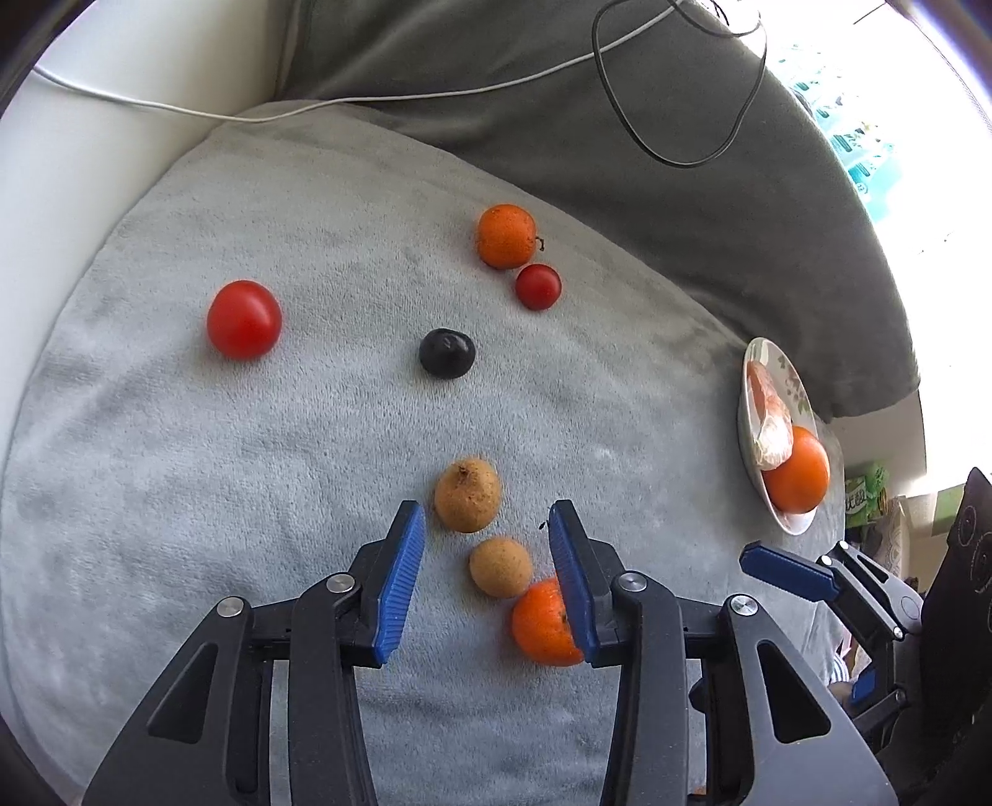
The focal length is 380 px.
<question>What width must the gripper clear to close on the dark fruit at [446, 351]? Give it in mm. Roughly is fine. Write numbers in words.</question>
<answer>Twenty-four millimetres</answer>
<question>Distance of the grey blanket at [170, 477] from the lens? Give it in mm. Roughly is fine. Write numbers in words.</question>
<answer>One hundred seven millimetres</answer>
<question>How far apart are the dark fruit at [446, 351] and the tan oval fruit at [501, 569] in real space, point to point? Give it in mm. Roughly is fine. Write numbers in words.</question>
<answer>Ninety-one millimetres</answer>
